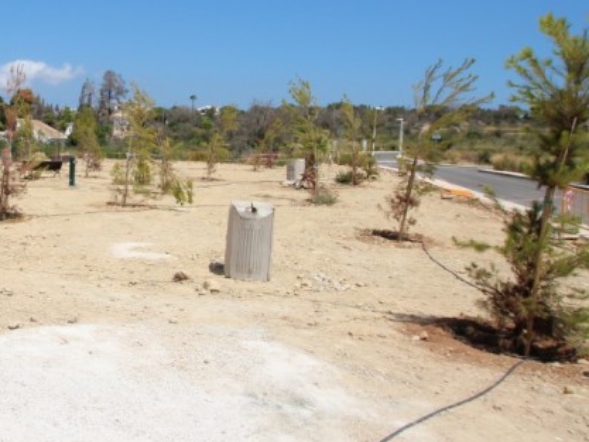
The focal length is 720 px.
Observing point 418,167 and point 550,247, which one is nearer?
point 550,247

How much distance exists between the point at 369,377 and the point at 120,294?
336cm

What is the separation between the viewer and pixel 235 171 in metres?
35.4

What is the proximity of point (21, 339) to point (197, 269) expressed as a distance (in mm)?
4045

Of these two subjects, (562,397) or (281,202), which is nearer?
(562,397)

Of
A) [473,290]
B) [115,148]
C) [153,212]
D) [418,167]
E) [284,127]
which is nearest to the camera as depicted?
[473,290]

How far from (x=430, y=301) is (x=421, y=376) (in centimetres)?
308

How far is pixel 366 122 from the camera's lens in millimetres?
26491

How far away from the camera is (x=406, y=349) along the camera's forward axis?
6.65 meters

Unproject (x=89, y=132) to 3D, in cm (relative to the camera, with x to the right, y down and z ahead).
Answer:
(-801, -348, 2788)

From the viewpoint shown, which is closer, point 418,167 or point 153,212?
point 418,167

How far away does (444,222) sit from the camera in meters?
17.2

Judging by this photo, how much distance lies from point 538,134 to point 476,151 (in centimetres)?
5791

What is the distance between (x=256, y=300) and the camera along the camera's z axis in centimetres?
820

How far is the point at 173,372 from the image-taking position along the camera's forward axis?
5391 millimetres

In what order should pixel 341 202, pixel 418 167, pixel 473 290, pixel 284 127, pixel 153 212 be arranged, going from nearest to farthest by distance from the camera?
1. pixel 473 290
2. pixel 418 167
3. pixel 153 212
4. pixel 341 202
5. pixel 284 127

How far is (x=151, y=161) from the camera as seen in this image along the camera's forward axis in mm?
19512

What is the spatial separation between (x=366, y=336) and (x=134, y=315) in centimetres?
225

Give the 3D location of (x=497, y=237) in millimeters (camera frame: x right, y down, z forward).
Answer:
(4190, 358, 15324)

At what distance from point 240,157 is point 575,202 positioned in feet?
91.4

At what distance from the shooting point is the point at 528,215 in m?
6.88

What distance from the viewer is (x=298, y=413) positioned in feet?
16.0

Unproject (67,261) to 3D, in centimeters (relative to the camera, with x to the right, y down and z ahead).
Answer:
(-314, 56, 976)
